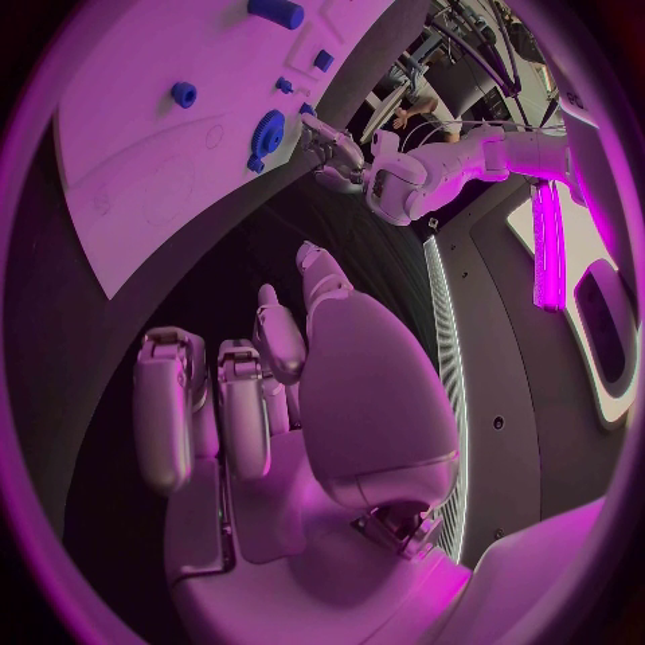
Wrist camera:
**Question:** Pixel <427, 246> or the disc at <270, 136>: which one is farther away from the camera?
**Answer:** pixel <427, 246>

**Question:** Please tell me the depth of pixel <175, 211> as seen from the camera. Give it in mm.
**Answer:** 149 mm

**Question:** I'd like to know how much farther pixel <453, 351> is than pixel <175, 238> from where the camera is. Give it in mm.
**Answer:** 1200 mm

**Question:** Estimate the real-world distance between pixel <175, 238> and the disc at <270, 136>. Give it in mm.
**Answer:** 172 mm

